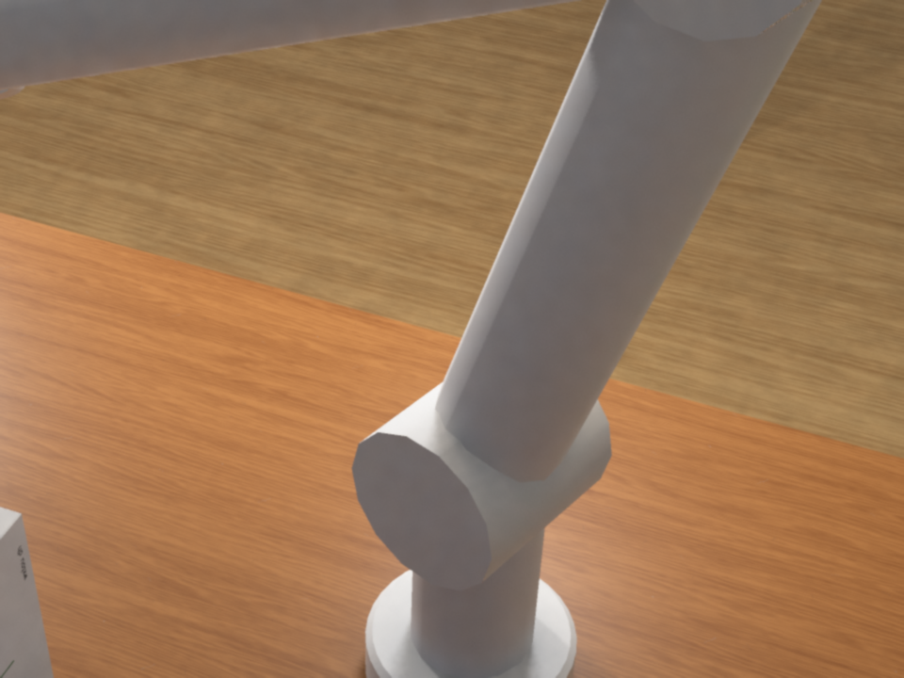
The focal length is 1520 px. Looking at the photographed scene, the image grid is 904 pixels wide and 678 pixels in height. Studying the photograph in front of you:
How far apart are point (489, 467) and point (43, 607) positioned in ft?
1.16

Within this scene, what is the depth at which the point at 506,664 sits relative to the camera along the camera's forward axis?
0.89m

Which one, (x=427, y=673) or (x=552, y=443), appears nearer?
(x=552, y=443)

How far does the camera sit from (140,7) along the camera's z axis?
2.161 ft

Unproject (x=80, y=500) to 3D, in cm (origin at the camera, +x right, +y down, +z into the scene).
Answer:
(-25.3, 11.0, 103.8)

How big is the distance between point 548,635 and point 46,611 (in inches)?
12.48

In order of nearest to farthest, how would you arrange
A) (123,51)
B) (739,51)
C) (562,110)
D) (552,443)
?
1. (739,51)
2. (562,110)
3. (123,51)
4. (552,443)

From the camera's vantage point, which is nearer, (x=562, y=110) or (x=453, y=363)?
(x=562, y=110)

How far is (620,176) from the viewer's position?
62.0 cm

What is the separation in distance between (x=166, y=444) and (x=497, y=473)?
0.39m

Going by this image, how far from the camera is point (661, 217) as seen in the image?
0.63m

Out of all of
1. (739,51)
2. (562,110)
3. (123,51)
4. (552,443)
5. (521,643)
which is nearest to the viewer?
(739,51)

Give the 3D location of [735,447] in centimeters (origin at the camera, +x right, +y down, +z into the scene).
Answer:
(20.6, 7.9, 110.5)

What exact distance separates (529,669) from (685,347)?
1.74 m

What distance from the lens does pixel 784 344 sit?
2607mm

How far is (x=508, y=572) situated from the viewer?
0.84m

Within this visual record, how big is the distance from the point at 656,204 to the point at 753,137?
2.59 meters

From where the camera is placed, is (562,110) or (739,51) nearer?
(739,51)

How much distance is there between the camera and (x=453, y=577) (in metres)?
0.81

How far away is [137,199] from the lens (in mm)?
2879

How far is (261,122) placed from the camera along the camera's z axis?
311.3 cm

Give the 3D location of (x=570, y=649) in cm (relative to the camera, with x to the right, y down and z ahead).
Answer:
(7.0, 18.5, 90.9)

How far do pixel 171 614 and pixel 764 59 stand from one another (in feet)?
1.84
